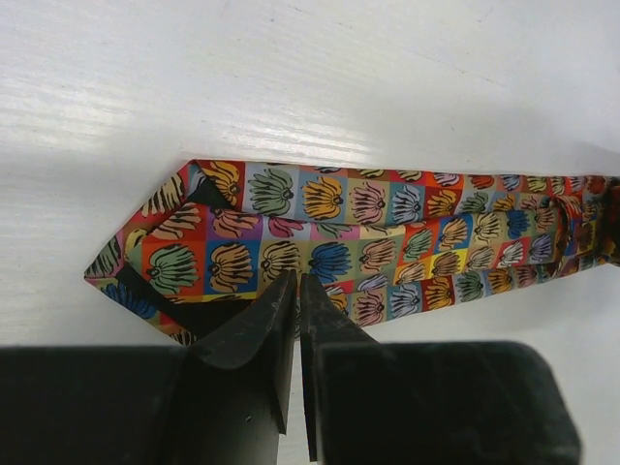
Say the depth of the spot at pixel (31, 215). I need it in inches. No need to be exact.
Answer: 5 in.
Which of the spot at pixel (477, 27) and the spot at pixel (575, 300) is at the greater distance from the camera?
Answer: The spot at pixel (575, 300).
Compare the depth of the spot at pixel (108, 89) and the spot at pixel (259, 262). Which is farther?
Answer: The spot at pixel (259, 262).
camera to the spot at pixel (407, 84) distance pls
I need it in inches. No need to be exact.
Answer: 7 in.
